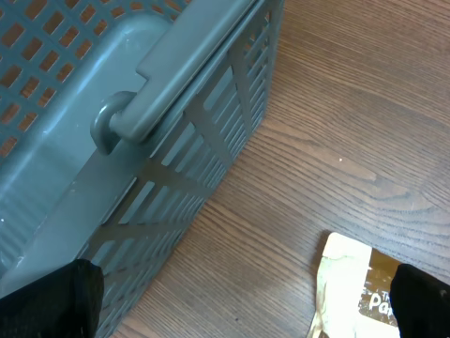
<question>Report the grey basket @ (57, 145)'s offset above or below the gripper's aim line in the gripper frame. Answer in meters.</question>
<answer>0.068 meters down.</answer>
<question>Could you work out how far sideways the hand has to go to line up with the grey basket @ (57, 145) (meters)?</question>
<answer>0.232 meters left.</answer>
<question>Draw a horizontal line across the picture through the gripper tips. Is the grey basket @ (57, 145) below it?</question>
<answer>No.</answer>
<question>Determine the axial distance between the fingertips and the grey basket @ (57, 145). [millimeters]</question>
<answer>281 millimeters.</answer>
